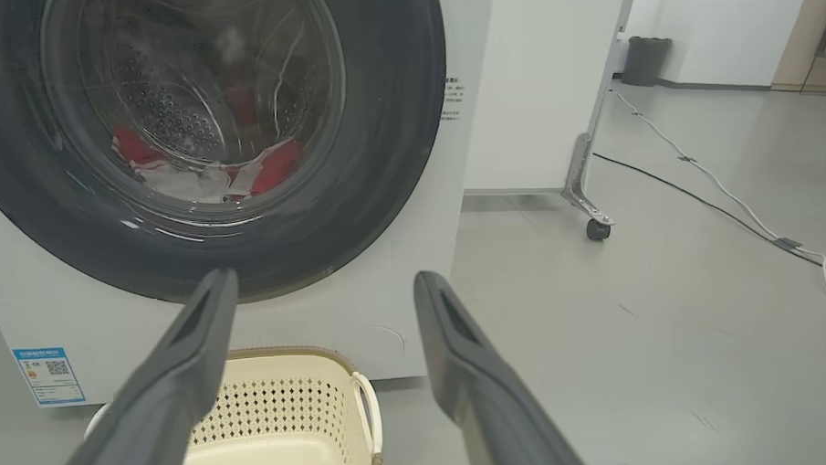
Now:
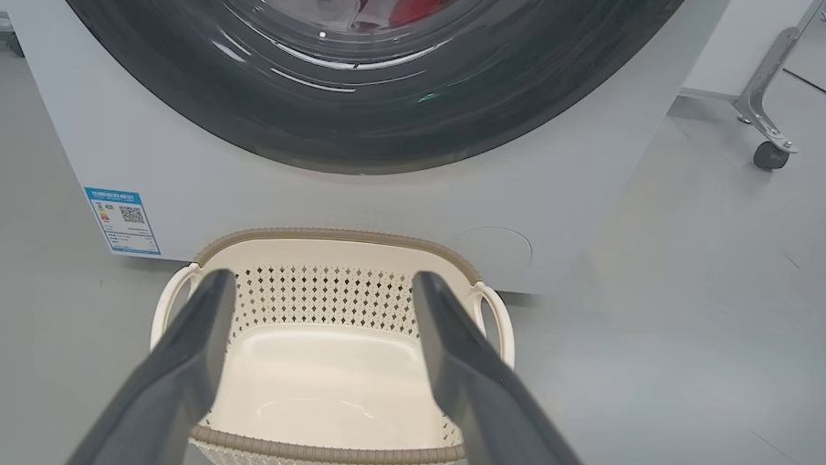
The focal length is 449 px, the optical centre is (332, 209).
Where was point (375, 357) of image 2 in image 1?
[288, 461]
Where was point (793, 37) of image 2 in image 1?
[587, 140]
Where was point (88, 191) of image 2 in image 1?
[16, 353]
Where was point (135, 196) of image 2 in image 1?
[60, 351]
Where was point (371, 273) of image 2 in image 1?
[272, 384]
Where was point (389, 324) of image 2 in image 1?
[290, 426]
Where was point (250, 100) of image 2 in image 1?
[151, 260]
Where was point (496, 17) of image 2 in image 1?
[320, 180]
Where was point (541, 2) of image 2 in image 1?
[344, 169]
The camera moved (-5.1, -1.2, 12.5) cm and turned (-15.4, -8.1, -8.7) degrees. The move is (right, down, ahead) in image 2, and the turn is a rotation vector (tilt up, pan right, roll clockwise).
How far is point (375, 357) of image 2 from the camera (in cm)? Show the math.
Same point in image 1: (288, 461)
Lens distortion: small
Without the rotation = (288, 461) rotated by (15.4, 8.1, 8.7) degrees = (328, 315)
Shift in x = 328 - 375 = -47 px
Pixels from centre = 328 - 332 = -4 px
Depth = (focal length * move right - pixels from centre * move ahead) / shift = (449 * (-5.1) - (-4) * 12.5) / (-47) = (-2289.9 - (-50)) / (-47) = -2239.9 / (-47) = 47.7 cm
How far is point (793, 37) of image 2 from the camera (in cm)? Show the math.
Same point in image 1: (587, 140)
Lens distortion: too large to triangulate
Depth by eye: about 78.3 cm
